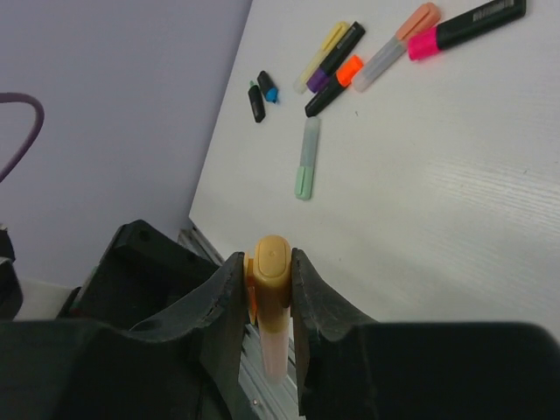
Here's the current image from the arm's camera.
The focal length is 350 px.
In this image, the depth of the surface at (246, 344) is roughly 20 inches.
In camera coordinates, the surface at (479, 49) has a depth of 12 inches.
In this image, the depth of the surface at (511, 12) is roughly 11 inches.
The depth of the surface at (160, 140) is 28 inches.
